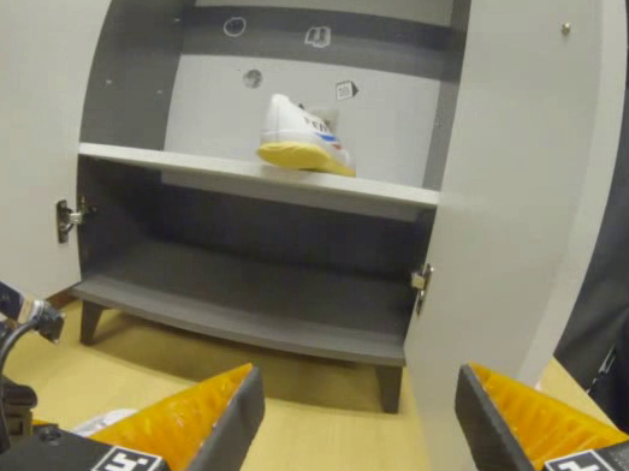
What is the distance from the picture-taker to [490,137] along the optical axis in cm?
24.5

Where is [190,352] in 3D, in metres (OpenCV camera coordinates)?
(-0.189, 0.199, 0.535)

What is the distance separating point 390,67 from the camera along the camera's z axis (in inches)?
23.31

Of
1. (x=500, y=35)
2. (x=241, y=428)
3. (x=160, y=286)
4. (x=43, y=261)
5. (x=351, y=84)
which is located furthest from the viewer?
(x=351, y=84)

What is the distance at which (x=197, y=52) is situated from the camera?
2.058 ft

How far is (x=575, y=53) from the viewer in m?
0.128

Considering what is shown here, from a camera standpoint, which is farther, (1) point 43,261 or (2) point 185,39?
(2) point 185,39

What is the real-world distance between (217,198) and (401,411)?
0.487 meters

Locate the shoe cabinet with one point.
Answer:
(297,191)

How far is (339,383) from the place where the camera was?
0.501 m

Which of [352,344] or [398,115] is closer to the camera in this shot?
[352,344]

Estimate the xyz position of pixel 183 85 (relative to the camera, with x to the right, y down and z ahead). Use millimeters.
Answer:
(-255, -315, 648)

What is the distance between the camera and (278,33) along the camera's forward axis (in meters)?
0.600

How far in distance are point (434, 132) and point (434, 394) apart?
478mm

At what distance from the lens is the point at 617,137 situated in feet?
0.369

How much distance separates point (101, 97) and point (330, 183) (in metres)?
0.359

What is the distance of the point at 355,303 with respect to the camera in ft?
1.701

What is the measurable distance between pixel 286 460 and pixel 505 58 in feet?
1.537
